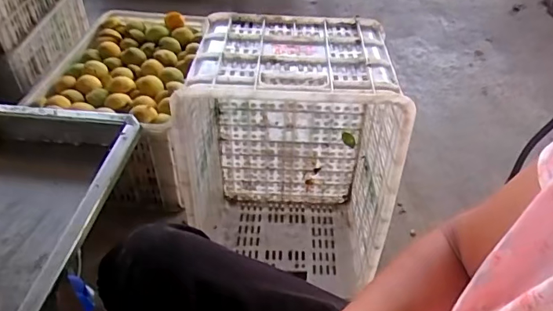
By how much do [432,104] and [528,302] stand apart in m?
1.338

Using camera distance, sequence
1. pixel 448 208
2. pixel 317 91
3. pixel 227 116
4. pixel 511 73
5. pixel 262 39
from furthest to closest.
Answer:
pixel 511 73 → pixel 448 208 → pixel 227 116 → pixel 262 39 → pixel 317 91

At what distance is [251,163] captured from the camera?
42.01 inches

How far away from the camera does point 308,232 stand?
108.1 cm

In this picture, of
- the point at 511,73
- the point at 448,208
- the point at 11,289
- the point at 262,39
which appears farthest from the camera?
the point at 511,73

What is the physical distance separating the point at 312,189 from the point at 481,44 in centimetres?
109.7

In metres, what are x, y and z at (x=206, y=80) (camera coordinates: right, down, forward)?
(-0.102, -0.109, 0.673)

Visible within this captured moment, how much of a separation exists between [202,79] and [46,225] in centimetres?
28.4

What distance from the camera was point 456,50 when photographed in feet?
5.684

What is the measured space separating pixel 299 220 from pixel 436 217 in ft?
1.206

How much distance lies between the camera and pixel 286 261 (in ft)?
3.357

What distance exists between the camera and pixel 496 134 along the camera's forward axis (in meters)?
1.358

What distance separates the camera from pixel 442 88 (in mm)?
1541

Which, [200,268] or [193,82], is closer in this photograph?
[200,268]

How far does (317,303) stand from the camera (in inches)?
18.86

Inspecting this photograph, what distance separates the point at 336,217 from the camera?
110.9 centimetres

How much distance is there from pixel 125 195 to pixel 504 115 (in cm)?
116.1

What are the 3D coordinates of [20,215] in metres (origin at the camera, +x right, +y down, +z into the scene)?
(-0.341, 0.080, 0.632)

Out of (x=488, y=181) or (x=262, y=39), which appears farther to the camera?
(x=488, y=181)

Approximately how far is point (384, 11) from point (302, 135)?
1.121m

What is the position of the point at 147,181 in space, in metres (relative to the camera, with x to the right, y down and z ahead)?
(-0.298, 0.059, 1.085)

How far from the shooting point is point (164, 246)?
1.600 feet

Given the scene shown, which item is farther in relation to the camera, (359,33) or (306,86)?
(359,33)
